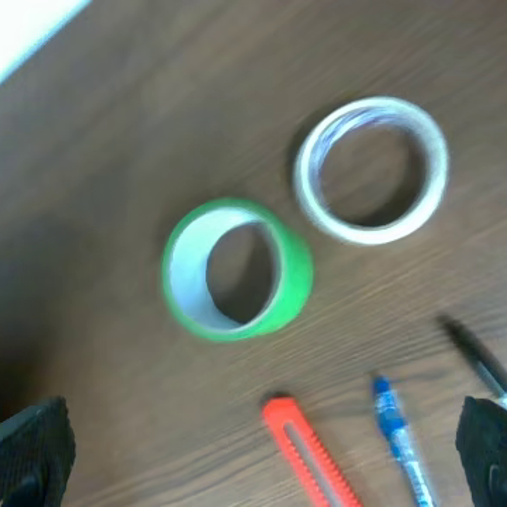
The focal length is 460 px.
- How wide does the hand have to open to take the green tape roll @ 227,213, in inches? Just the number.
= 3.9
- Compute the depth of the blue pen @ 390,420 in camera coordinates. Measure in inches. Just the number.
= 11.2
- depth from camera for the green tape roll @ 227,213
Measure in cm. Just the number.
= 30.0
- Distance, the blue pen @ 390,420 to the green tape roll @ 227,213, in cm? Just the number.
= 16.7
